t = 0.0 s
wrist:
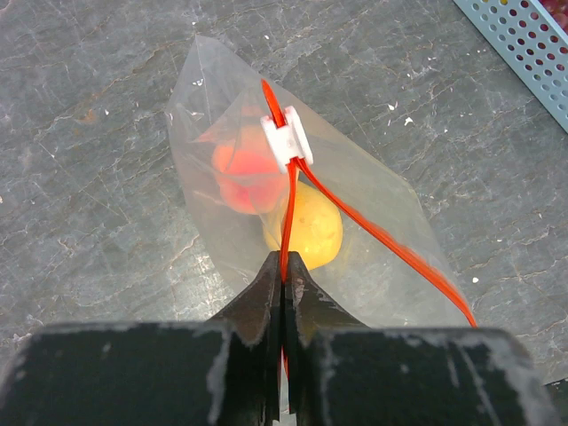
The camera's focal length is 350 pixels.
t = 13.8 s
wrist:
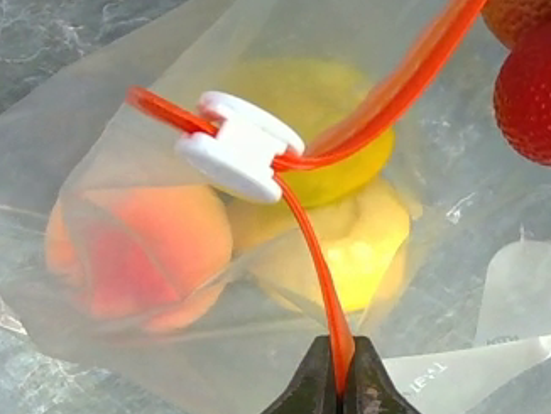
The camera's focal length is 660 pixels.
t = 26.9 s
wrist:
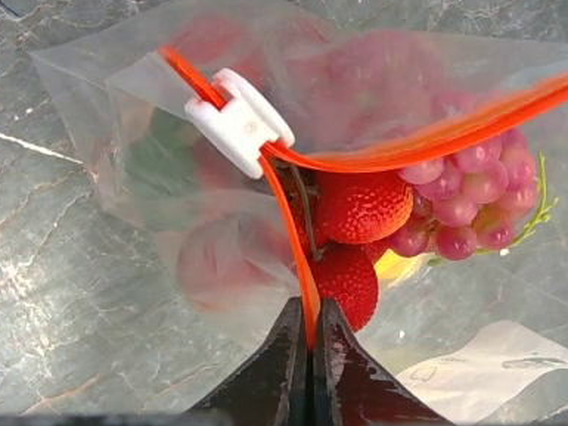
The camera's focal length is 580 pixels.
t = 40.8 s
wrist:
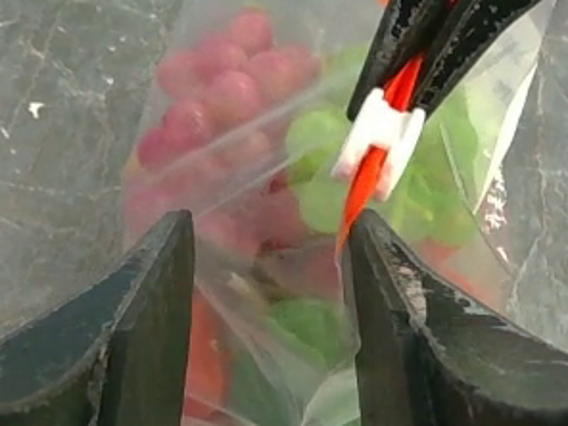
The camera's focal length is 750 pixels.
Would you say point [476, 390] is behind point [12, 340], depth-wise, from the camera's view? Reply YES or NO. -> NO
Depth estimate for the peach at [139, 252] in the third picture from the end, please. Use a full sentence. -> The peach at [139, 252] in the third picture from the end lies at roughly 32.8 cm from the camera.
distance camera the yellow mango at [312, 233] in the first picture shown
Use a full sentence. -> The z-distance from the camera to the yellow mango at [312, 233] in the first picture shown is 30.8 cm.
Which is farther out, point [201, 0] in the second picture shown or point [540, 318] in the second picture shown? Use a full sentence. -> Of the two, point [201, 0] in the second picture shown and point [540, 318] in the second picture shown, the farther is point [540, 318] in the second picture shown.
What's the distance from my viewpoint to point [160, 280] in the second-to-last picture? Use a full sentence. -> The estimated depth of point [160, 280] in the second-to-last picture from the camera is 33.6 cm.
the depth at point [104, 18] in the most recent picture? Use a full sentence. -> Point [104, 18] in the most recent picture appears at a camera distance of 44.9 cm.
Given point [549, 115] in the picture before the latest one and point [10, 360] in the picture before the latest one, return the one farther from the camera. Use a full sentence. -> Out of point [549, 115] in the picture before the latest one and point [10, 360] in the picture before the latest one, the one further from the camera is point [549, 115] in the picture before the latest one.
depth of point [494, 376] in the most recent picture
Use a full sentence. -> The camera sees point [494, 376] in the most recent picture at a depth of 7.4 cm.
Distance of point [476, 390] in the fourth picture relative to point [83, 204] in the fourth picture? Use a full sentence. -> Point [83, 204] in the fourth picture and point [476, 390] in the fourth picture are 32.9 cm apart.
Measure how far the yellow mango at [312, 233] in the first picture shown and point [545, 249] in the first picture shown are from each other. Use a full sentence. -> The Euclidean distance from the yellow mango at [312, 233] in the first picture shown to point [545, 249] in the first picture shown measures 30.6 cm.
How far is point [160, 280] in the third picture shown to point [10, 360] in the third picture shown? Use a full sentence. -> The actual distance between point [160, 280] in the third picture shown and point [10, 360] in the third picture shown is close to 8.9 cm.
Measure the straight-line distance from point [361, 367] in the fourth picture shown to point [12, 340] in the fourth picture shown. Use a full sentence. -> The 3D distance between point [361, 367] in the fourth picture shown and point [12, 340] in the fourth picture shown comes to 5.8 cm.
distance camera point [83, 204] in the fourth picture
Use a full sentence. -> The camera is separated from point [83, 204] in the fourth picture by 37.3 cm.
